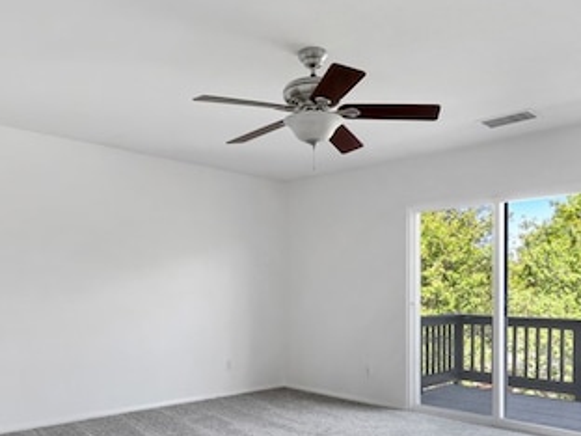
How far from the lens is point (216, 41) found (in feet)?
10.2

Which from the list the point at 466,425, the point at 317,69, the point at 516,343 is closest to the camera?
the point at 317,69

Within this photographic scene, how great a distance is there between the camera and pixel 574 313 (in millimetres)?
4693

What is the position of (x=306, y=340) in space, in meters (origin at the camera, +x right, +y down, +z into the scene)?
(0.19, 1.44, 6.48)

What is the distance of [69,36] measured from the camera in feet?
10.1

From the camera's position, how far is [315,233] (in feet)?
21.4

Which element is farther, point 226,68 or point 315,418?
point 315,418

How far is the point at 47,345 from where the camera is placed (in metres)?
4.81

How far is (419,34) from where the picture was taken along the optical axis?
301cm

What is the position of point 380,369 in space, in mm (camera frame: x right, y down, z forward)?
(943, 1586, 5697)

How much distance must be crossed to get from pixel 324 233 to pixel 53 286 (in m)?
2.92

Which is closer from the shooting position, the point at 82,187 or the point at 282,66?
the point at 282,66

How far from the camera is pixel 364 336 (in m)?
5.89

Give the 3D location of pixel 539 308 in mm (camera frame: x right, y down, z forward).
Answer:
(2184, 800, 4849)

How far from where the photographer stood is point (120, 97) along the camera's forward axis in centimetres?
400

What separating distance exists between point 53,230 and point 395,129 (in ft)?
10.0

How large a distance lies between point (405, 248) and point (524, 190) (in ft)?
4.27

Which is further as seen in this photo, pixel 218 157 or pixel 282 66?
pixel 218 157

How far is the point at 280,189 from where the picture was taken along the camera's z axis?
6.88 m

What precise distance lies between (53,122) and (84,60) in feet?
4.68

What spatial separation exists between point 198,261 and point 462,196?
2757 millimetres

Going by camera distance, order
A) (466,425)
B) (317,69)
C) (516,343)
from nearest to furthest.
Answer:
(317,69) < (466,425) < (516,343)

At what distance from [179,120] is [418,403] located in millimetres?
3463
